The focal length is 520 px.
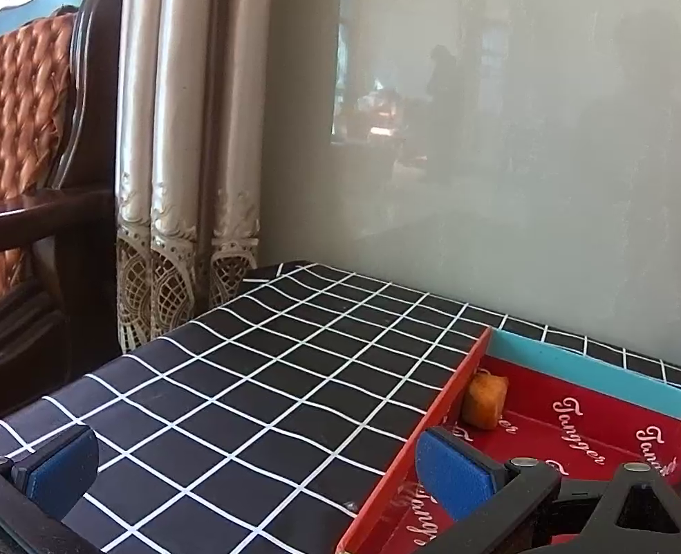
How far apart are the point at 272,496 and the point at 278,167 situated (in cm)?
49.4

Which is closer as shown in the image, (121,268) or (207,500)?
(207,500)

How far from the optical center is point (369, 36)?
0.57 m

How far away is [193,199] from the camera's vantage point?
1.869 feet

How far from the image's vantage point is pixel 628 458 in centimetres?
30.7

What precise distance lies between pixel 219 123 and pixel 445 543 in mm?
567

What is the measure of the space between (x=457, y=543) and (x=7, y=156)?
80.3cm

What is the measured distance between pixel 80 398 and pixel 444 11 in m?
0.54

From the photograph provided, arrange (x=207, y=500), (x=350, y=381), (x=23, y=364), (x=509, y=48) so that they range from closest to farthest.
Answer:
(x=207, y=500) → (x=350, y=381) → (x=509, y=48) → (x=23, y=364)

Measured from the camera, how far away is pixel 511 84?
0.52 meters

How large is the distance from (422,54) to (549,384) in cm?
39.6

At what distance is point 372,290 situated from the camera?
1.846 feet

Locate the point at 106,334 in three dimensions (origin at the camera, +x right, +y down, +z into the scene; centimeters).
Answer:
(-33.3, 8.1, 68.4)

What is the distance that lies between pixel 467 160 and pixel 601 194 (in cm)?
15.6

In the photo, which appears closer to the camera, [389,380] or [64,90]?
[389,380]

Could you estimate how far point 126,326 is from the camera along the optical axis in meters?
0.61

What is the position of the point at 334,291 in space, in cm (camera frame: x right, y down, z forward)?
(-0.6, 1.5, 54.9)

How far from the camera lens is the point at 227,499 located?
239 millimetres

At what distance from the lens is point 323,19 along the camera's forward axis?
1.949 ft

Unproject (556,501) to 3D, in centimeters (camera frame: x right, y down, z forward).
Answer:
(4.3, 4.1, 8.6)

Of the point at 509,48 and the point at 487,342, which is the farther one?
the point at 509,48

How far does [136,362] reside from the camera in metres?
0.35

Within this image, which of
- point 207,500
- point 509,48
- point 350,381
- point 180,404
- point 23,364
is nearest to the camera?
point 207,500
